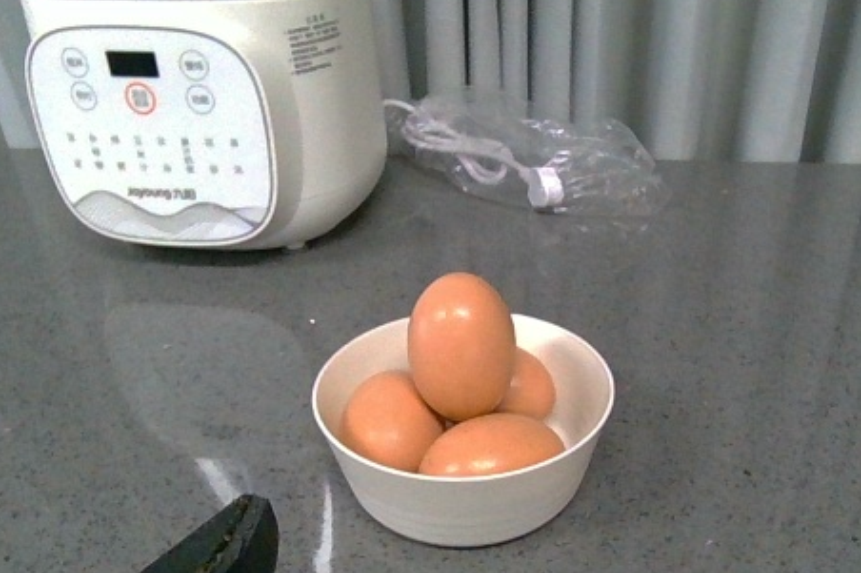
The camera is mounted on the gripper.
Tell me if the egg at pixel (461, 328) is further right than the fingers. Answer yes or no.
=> no
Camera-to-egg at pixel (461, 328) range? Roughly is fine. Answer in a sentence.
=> In this image, the depth of the egg at pixel (461, 328) is roughly 283 millimeters.
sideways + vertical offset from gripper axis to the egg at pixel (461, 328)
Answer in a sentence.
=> In the gripper frame, pointing the fingers straight at the egg at pixel (461, 328) calls for a shift of 26 millimeters left and 66 millimeters down.
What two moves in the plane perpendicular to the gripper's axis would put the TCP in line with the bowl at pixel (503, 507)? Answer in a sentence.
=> To line the gripper up with the bowl at pixel (503, 507) in its own frame, it should move 10 millimeters left and 115 millimeters down.
